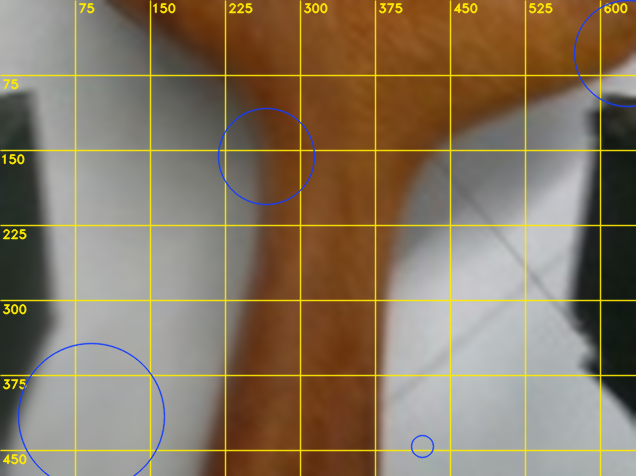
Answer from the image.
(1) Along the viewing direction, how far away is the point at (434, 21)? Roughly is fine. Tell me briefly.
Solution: From the viewpoint of this photo, the point at (434, 21) is 12 cm away.
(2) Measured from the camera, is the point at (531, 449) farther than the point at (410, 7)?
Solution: Yes.
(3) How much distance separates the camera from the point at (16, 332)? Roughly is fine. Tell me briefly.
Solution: The distance from the camera to the point at (16, 332) is 10 cm.
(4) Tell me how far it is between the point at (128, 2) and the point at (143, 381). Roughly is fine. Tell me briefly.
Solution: Measured in 3D, the distance from the point at (128, 2) to the point at (143, 381) is 5 cm.
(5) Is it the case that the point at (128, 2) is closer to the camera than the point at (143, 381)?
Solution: Yes.
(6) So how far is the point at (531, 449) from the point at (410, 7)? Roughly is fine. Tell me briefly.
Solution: The distance from the point at (531, 449) to the point at (410, 7) is 7 cm.
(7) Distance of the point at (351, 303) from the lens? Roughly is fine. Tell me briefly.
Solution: The depth of the point at (351, 303) is 12 cm.
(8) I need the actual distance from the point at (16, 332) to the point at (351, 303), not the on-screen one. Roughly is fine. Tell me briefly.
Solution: The estimated distance from the point at (351, 303) to the point at (16, 332) is 4 cm.
